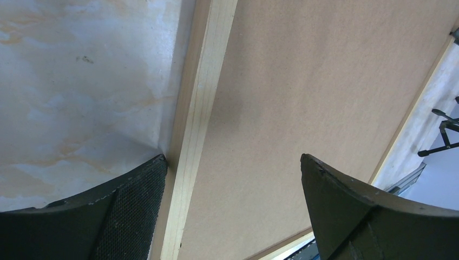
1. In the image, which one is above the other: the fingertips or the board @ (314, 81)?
the board @ (314, 81)
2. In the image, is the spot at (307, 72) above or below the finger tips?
above
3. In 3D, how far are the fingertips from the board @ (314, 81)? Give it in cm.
10.6 cm
